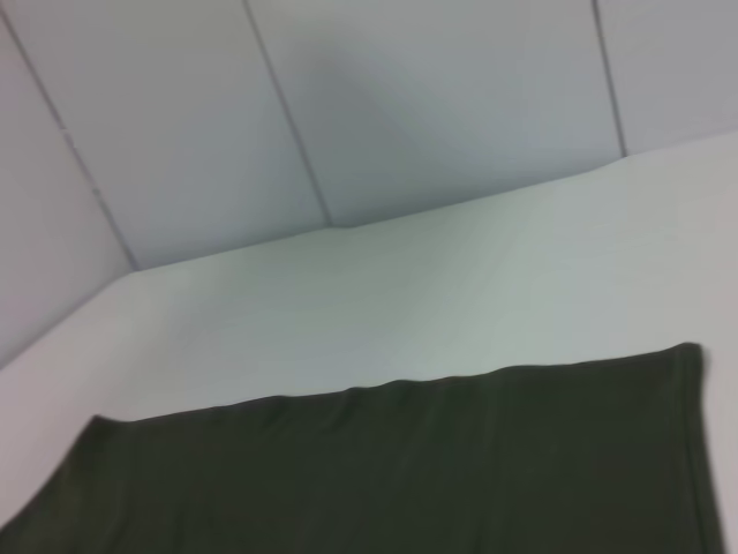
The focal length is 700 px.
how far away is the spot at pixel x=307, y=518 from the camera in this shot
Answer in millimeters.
442 millimeters
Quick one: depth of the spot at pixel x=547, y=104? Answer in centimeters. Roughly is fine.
80 centimeters
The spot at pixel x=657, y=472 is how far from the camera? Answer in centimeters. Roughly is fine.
38 centimeters
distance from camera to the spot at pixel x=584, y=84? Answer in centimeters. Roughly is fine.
78 centimeters
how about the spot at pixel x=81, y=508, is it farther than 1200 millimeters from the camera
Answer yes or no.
no
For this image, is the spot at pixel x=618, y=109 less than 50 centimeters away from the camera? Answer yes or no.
no
